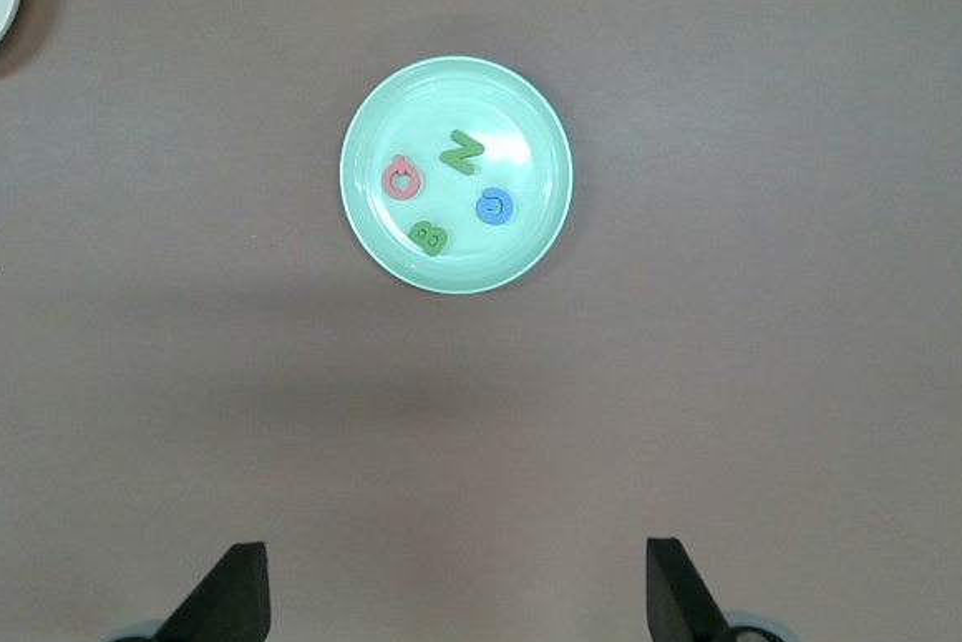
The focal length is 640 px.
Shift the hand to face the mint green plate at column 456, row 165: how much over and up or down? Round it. left by 2 cm / up by 15 cm
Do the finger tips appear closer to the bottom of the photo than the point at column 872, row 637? no
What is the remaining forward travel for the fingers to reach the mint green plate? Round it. 42 cm
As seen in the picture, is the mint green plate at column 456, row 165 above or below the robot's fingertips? above
